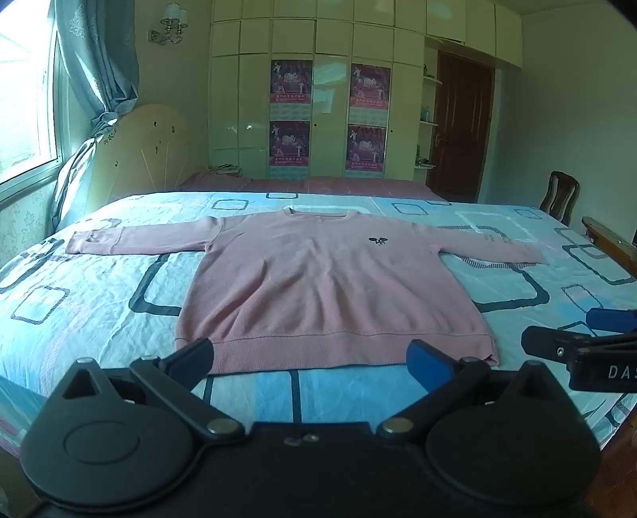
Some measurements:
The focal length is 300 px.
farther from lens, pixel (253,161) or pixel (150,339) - Pixel (253,161).
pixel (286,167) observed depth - 2.79m.
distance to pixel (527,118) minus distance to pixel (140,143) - 1.04m.
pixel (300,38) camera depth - 2.13m.
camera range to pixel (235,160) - 2.73m.
